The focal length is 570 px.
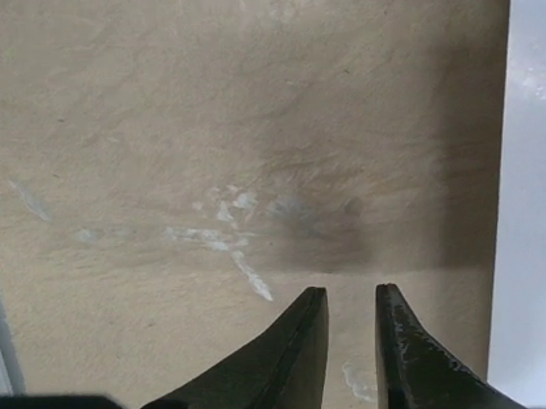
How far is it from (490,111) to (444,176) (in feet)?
0.07

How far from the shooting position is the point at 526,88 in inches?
4.85

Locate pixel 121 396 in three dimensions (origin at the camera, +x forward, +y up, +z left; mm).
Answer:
(193, -62, 47)

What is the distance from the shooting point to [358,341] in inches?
6.66

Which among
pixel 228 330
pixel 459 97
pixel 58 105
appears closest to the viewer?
pixel 459 97

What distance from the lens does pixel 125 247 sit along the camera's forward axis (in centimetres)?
16.9

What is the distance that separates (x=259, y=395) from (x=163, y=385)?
11.8 centimetres

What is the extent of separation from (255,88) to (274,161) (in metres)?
0.02

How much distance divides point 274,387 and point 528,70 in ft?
0.30

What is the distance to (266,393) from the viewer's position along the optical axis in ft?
0.26

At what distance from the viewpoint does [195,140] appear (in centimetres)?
15.2

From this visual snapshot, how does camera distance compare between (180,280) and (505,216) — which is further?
(180,280)

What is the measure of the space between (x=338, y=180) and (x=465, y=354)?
68mm

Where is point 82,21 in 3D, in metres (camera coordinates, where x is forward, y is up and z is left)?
(0.144, 0.044, 0.044)

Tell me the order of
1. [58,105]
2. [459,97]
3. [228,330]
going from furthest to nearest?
[228,330] → [58,105] → [459,97]

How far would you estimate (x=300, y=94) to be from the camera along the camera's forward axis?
0.465 feet

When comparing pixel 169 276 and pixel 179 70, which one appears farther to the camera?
pixel 169 276

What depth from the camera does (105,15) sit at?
0.14 metres

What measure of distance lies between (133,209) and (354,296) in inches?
2.59

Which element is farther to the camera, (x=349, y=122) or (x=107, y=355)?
(x=107, y=355)

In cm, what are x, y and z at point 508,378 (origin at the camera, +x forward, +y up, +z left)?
(15.7, -5.2, -6.9)

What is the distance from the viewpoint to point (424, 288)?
158 mm

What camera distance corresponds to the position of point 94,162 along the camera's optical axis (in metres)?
0.16
